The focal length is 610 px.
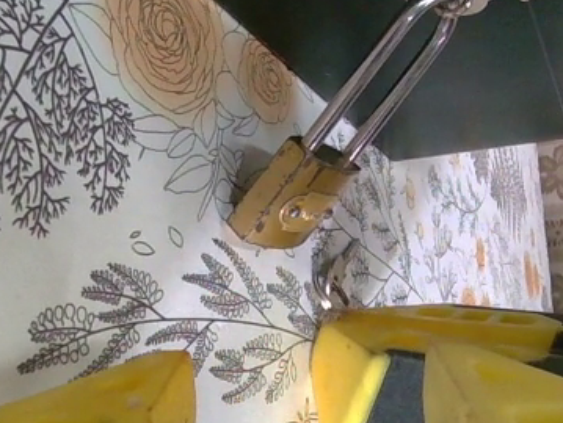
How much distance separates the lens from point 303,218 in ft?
0.484

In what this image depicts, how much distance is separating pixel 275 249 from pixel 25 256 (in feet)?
0.256

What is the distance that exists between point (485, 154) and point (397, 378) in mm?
318

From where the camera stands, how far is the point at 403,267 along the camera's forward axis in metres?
0.254

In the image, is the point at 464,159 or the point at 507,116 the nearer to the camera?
the point at 507,116

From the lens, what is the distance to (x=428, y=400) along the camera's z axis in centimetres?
9.4

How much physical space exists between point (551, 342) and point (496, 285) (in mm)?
260

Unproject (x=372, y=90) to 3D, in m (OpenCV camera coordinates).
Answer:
(0.029, -0.039, 0.195)

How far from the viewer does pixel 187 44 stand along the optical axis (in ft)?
0.462

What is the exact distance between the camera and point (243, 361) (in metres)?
0.150

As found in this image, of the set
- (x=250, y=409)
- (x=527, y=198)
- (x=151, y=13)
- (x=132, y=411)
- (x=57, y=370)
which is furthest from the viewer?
(x=527, y=198)

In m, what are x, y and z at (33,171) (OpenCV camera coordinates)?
(-0.041, -0.007, 0.102)

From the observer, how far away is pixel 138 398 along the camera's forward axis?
7.7 cm

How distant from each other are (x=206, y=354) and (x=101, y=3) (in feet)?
0.254

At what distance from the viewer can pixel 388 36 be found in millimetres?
130

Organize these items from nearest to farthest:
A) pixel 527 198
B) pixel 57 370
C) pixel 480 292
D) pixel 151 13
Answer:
pixel 57 370 → pixel 151 13 → pixel 480 292 → pixel 527 198

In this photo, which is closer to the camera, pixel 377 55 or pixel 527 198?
pixel 377 55

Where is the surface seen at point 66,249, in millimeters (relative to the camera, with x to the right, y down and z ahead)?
(-37, 6, 107)

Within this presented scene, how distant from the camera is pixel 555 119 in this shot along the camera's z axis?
0.665 feet

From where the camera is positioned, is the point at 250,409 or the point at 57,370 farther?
the point at 250,409

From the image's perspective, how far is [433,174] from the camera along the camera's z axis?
1.004 ft

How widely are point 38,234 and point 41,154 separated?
1.3 cm
